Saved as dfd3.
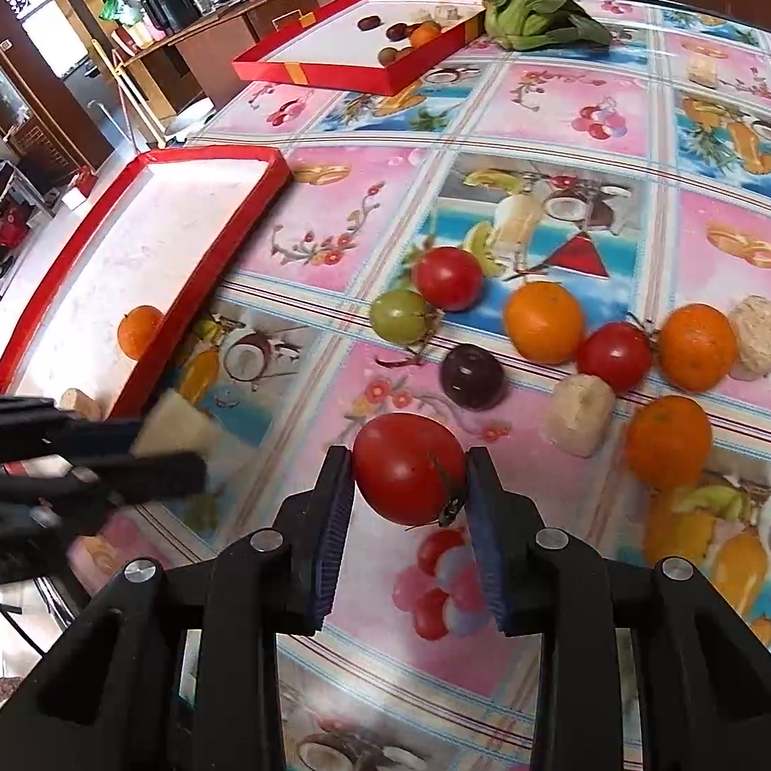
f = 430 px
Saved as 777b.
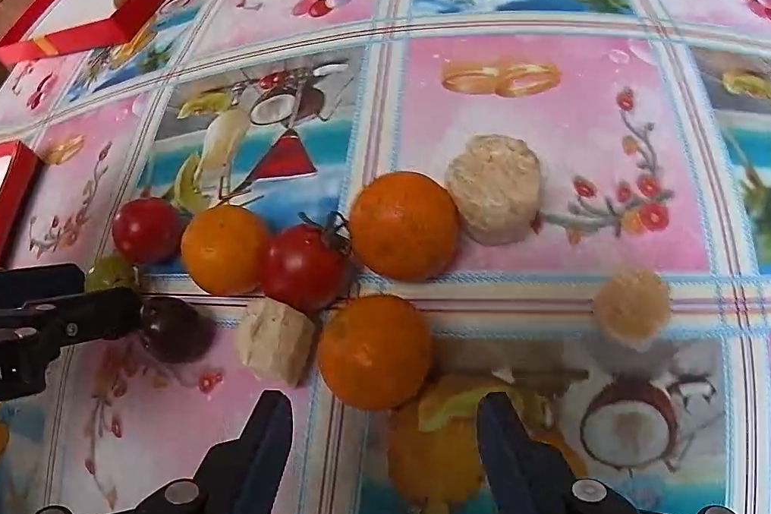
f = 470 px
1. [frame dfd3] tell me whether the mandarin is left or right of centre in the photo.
Right.
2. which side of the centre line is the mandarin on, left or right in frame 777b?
Left.
